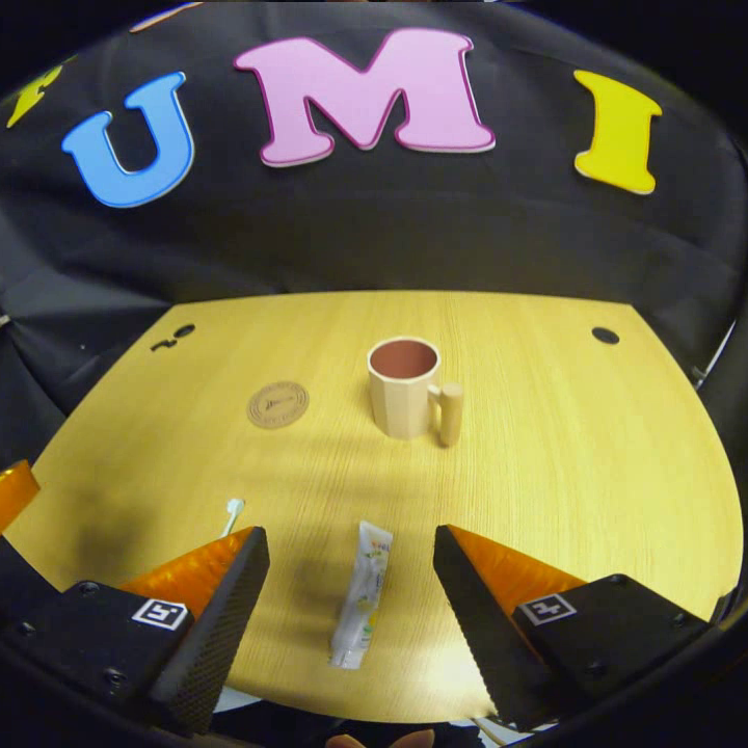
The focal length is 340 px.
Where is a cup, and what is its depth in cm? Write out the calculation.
Pixel: (401, 356)
Endpoints: (370, 391), (462, 391)
Span in pixels = 462 - 370 = 92 px
Real span ≈ 9.4 cm
Depth = focal length × real span / span in pixels = 340 × 9.4 / 92 = 34.7 cm
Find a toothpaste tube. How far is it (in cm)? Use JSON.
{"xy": [373, 549], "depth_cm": 27.9}
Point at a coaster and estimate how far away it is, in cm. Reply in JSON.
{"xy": [276, 406], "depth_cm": 45.4}
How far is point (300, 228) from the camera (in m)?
0.538
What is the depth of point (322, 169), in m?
0.428
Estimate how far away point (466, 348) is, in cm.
47.8
